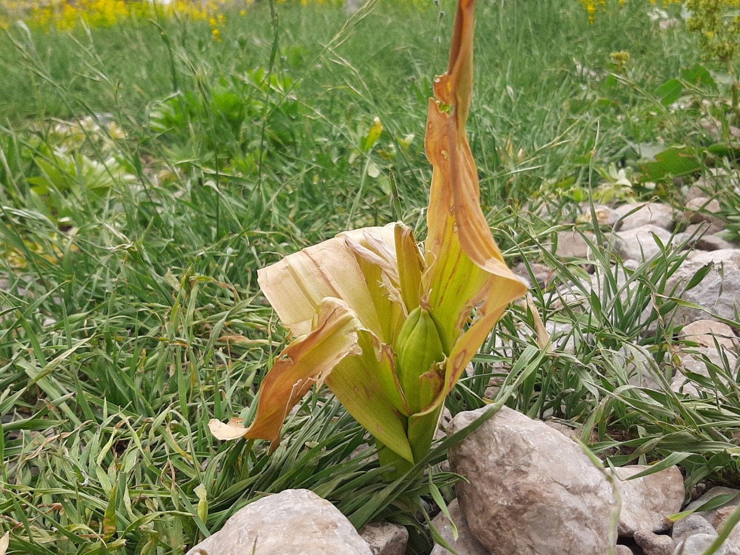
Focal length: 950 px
If I'm looking through this camera, how far away is the limestone rock at (648, 498)?
(A) 47.5 cm (B) 96.3 cm (C) 11.5 cm (D) 23.4 cm
Answer: A
What's the length of the vector from the limestone rock at (648, 498) to the seed pod at (420, 357)?
(A) 14.0 cm (B) 6.8 cm (C) 3.3 cm (D) 28.8 cm
Answer: A
Which object lies further away from the lens, the broad green leaf at (670, 164) or the pale yellow leaf at (317, 284)?
(A) the pale yellow leaf (B) the broad green leaf
Answer: B
Are the camera and the papery leaf sheath at (302, 369) separated by more than 100 cm?
(A) Yes (B) No
Answer: B
How much distance separates the camera from the seed pod?
(A) 44.7 cm (B) 70.7 cm (C) 17.8 cm (D) 28.2 cm
Answer: A
Estimate how far from the lens the spot at (108, 380) is.
(A) 13.5 cm (B) 60.0 cm (C) 28.4 cm
Answer: B
whether the spot at (160, 250) is farther from the viewer than the spot at (414, 358)
(A) No (B) Yes
Answer: B
